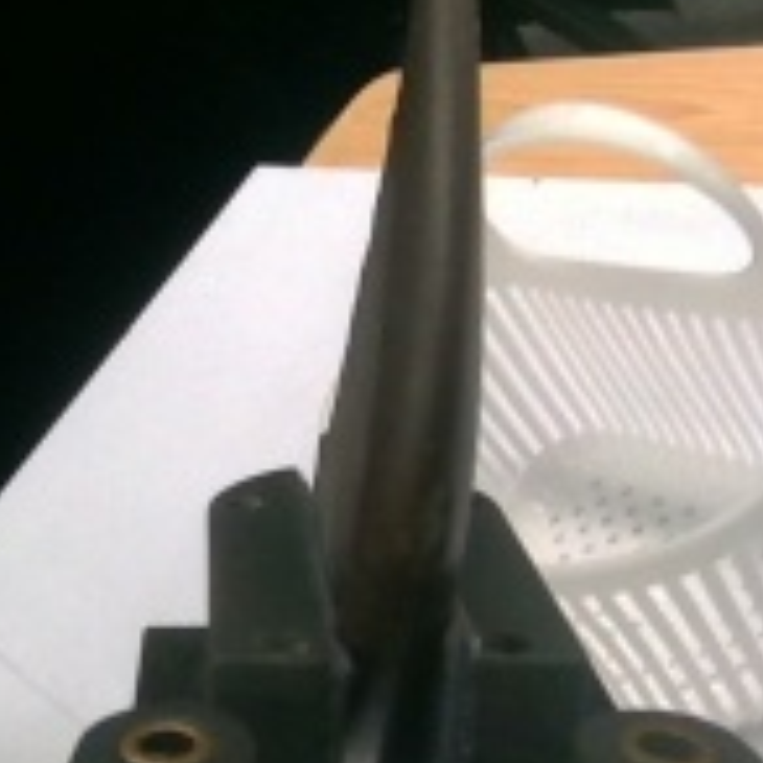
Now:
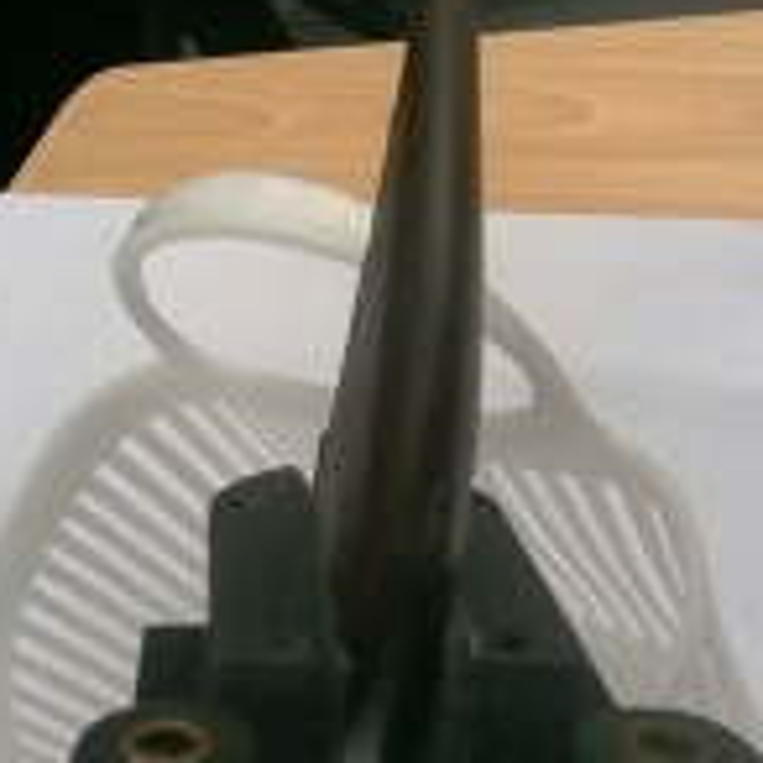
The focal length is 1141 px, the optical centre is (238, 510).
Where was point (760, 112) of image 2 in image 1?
out of view
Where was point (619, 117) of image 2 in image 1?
out of view
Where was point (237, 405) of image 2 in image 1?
[528, 288]
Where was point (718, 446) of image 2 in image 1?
out of view
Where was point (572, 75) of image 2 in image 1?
out of view
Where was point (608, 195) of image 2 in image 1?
out of view
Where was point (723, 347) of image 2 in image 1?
out of view
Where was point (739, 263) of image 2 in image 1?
out of view
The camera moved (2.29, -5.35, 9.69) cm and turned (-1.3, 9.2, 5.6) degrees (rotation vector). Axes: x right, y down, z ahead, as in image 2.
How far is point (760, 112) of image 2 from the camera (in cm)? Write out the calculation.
Same point in image 1: out of view, so can't triangulate
Estimated depth ≈ 32.8 cm
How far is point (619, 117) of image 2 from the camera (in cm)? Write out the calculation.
Same point in image 1: out of view, so can't triangulate
Estimated depth ≈ 35.6 cm
